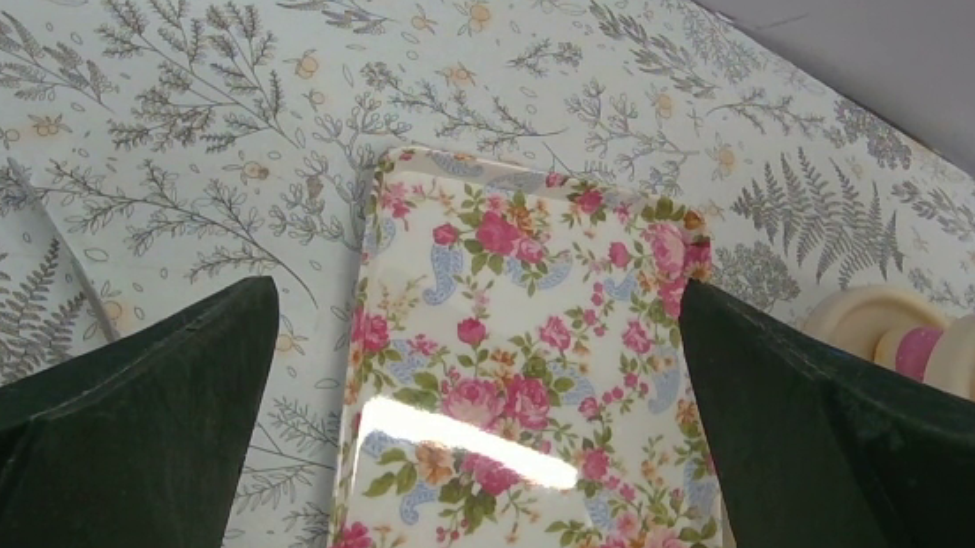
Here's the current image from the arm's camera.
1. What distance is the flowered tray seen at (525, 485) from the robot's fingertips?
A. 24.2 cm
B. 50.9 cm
A
